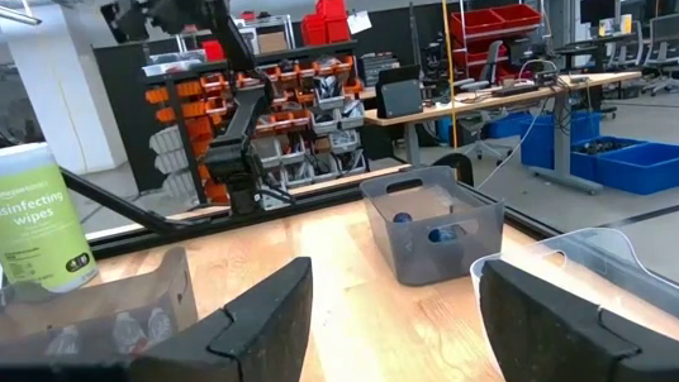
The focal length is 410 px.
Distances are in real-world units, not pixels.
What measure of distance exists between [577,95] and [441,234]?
2758 mm

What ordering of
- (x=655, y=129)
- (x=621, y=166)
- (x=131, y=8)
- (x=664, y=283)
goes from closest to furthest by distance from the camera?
1. (x=664, y=283)
2. (x=131, y=8)
3. (x=621, y=166)
4. (x=655, y=129)

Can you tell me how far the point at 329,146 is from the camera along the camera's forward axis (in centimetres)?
238.5

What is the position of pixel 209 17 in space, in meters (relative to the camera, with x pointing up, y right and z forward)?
(0.247, -0.184, 0.597)

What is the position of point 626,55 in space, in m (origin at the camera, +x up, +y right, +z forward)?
(1.450, 3.056, 4.267)

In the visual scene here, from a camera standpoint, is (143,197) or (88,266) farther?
(143,197)

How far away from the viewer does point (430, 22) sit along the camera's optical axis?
13.176ft

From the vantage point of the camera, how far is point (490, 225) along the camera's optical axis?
1.466 ft

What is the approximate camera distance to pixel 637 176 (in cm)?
245.9

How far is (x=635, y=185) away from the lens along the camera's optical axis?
2.487 metres

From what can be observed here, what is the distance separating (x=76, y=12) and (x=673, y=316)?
476.0 cm

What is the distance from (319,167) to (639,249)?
1720mm

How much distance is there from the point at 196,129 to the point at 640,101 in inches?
203.32

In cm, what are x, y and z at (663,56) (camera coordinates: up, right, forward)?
(145.7, 349.6, 430.9)

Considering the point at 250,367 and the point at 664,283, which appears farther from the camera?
the point at 664,283

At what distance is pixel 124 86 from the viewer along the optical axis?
3.494m

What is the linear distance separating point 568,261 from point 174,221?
2.120 ft

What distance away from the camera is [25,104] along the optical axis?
3880 mm

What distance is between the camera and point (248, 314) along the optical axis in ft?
0.237

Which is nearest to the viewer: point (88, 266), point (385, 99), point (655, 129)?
point (88, 266)

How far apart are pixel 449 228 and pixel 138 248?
0.561 metres

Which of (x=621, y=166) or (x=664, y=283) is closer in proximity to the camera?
(x=664, y=283)

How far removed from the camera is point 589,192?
265.0cm
